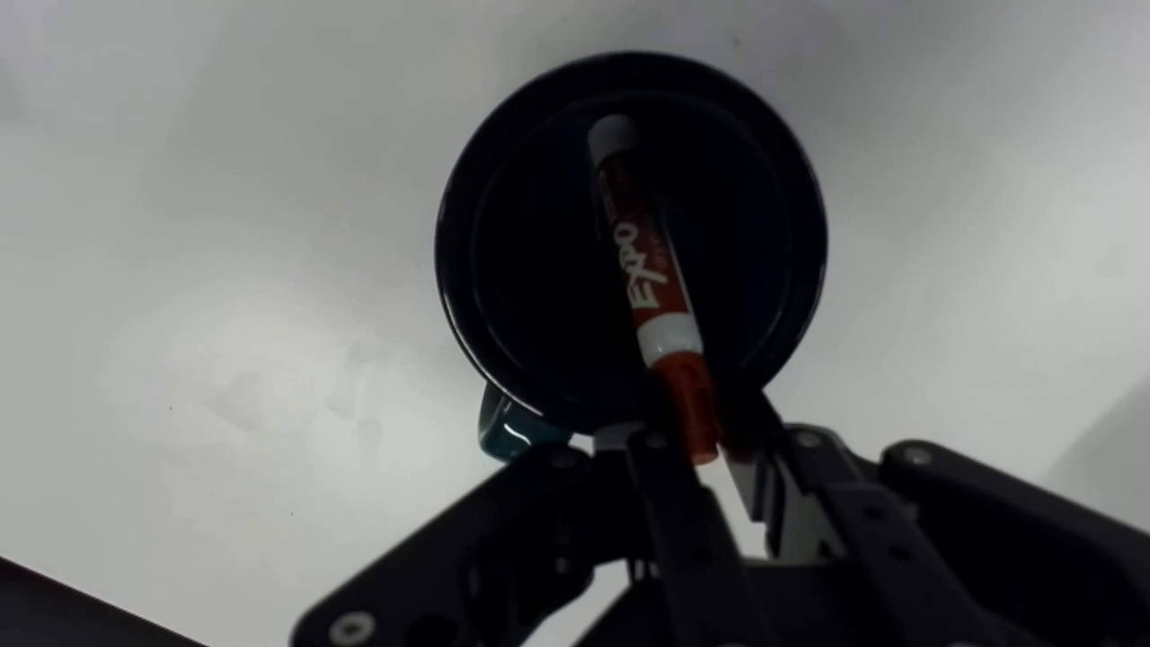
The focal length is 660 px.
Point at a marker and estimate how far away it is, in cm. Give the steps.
Position in the image: (668, 335)
Edge pixels: (627, 298), (683, 282)
Size in pixels = √((683 - 627)² + (298 - 282)²) = 58 px
Actual size ≈ 1.5 cm
Depth = focal length × actual size / size in pixels = 660 × 1.5 / 58 = 17.1 cm
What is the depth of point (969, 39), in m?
0.247
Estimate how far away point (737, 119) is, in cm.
15.3
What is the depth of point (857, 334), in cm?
28.4
